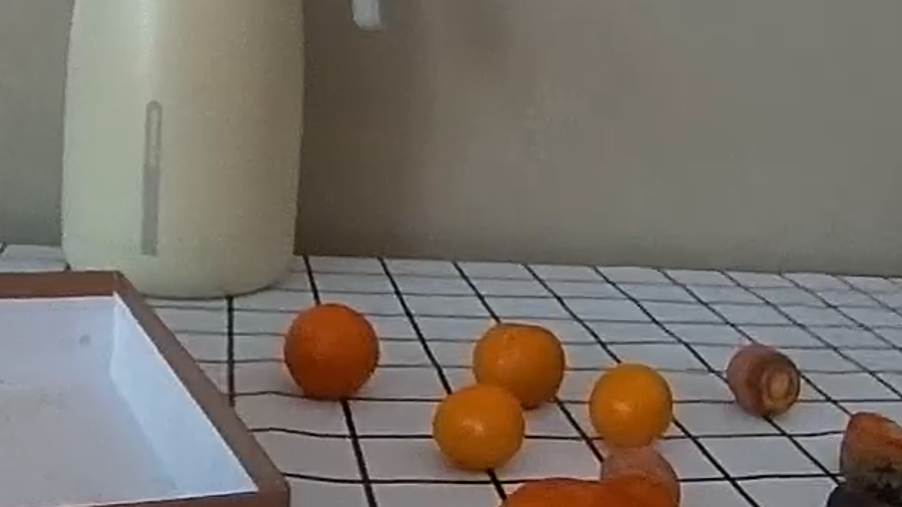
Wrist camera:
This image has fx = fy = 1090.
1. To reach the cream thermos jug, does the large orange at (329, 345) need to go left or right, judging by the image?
Left
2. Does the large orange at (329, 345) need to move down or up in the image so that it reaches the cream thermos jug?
Up
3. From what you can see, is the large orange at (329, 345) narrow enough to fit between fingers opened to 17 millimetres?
No
